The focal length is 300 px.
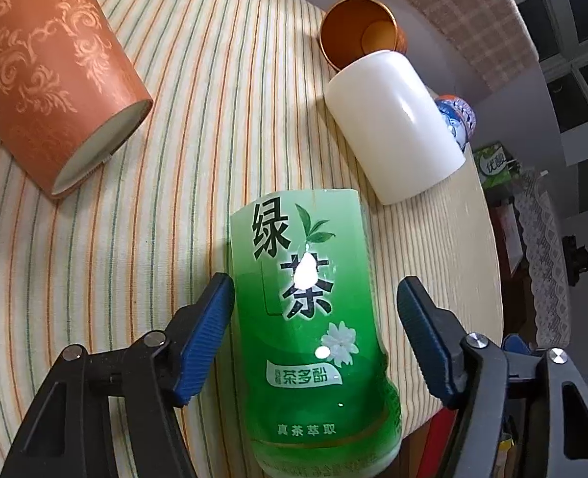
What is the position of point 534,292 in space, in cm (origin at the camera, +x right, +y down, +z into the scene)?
(88.0, 23.4, 84.5)

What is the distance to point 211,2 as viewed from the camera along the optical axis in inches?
6.32

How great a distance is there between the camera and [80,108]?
63 mm

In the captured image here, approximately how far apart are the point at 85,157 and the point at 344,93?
0.156 meters

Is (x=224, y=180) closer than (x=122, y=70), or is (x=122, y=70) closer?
(x=122, y=70)

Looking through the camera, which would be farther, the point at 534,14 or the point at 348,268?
the point at 534,14

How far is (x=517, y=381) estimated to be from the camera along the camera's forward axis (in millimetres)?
60

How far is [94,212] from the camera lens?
0.106 meters

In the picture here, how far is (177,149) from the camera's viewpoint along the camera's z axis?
0.134 m

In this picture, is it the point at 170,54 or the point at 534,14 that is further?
the point at 534,14

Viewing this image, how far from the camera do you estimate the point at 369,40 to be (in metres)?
0.216

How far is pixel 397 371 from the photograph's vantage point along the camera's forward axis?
0.199 meters

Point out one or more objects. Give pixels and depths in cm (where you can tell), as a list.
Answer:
- small orange cup [358,27]: 21.1 cm
- large orange patterned cup [47,65]
- green tea cup [313,333]: 9.7 cm
- striped tablecloth [214,112]: 15.0 cm
- white cup [393,122]: 16.8 cm

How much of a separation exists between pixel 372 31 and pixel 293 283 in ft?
0.749

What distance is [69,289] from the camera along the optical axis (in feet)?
0.309

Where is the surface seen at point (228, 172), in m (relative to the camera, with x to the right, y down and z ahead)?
(-0.034, -0.034, 0.150)

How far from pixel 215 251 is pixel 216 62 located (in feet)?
0.373

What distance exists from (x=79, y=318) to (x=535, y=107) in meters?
0.806
